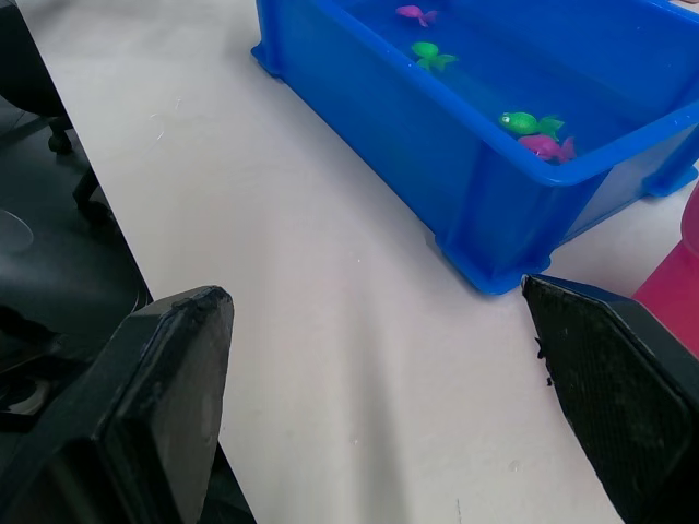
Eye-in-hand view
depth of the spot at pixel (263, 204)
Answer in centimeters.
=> 26 cm
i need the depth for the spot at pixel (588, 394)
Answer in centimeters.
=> 7 cm
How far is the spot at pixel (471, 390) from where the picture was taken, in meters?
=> 0.20 m
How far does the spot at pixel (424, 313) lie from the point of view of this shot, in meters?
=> 0.22 m
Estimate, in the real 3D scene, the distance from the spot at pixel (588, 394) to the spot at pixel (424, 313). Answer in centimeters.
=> 14 cm
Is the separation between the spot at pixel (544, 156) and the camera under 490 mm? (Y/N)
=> Y
